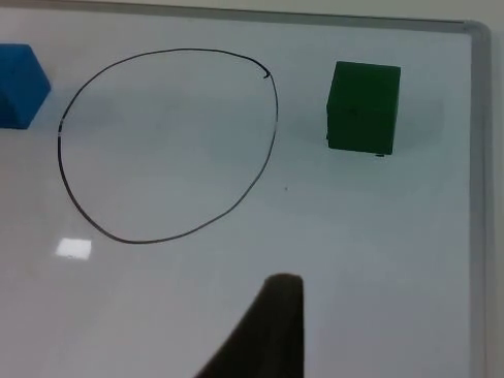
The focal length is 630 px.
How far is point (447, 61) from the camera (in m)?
0.547
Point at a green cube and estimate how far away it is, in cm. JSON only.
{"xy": [364, 106], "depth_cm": 44.5}
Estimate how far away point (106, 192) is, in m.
0.470
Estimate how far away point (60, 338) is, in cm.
39.6
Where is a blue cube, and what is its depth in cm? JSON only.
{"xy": [21, 86], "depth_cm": 50.5}
